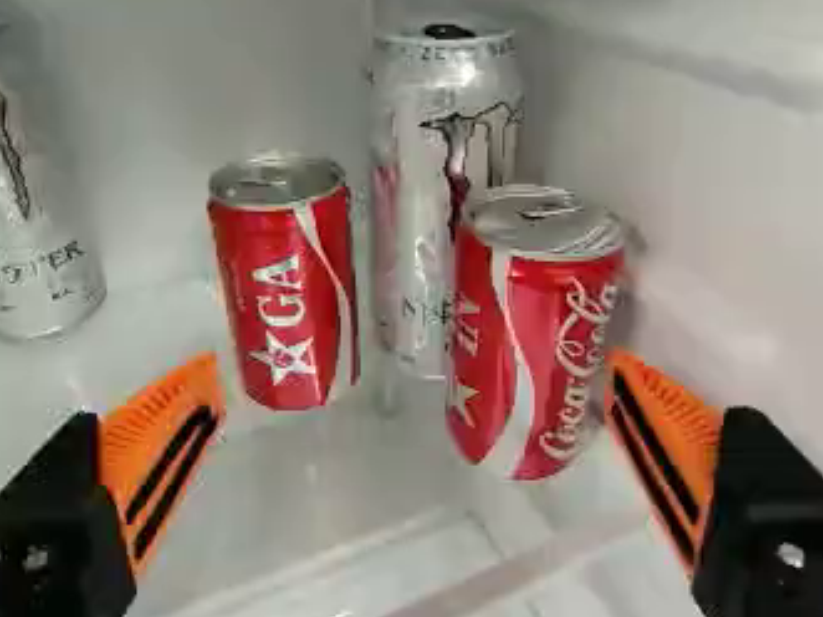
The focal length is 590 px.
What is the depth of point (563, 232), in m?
0.196
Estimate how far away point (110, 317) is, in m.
0.364
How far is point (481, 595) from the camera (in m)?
0.189
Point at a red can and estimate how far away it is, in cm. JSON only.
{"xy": [277, 207], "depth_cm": 21.9}
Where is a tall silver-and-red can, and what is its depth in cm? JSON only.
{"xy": [538, 250], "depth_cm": 18.9}
